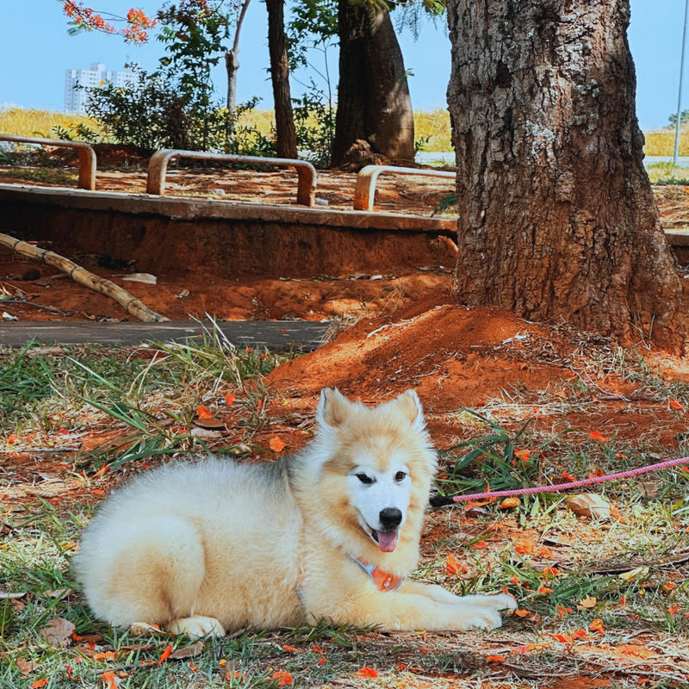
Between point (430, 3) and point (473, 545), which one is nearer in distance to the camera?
point (473, 545)

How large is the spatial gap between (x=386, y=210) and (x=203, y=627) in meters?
10.1

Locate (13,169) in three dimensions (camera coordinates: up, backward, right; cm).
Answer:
(349, -1656, -660)

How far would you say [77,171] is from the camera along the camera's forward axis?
17188mm

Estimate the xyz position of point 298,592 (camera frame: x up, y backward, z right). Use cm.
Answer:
(-95, -320, -18)

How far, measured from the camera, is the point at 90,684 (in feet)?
9.00

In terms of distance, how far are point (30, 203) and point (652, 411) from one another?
32.8 ft

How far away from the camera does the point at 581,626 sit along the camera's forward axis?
10.2 ft

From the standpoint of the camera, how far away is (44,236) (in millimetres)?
11953

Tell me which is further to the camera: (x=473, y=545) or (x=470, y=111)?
(x=470, y=111)

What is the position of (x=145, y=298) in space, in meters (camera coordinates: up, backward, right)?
(0.51, -9.16, -2.19)

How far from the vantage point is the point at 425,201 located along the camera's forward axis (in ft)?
47.4

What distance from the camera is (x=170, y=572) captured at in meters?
3.12

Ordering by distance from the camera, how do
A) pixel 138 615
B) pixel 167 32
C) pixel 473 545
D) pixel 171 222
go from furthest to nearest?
pixel 167 32, pixel 171 222, pixel 473 545, pixel 138 615

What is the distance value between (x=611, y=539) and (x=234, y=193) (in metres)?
11.5

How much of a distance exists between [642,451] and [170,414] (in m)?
2.75

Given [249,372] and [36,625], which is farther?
[249,372]

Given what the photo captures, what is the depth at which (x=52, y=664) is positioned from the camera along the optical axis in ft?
9.38

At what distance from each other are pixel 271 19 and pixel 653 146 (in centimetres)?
1801

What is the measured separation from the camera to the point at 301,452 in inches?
137

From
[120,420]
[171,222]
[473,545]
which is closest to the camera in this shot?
[473,545]

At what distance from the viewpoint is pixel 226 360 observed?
19.0 feet

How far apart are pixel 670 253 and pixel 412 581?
3.39 metres
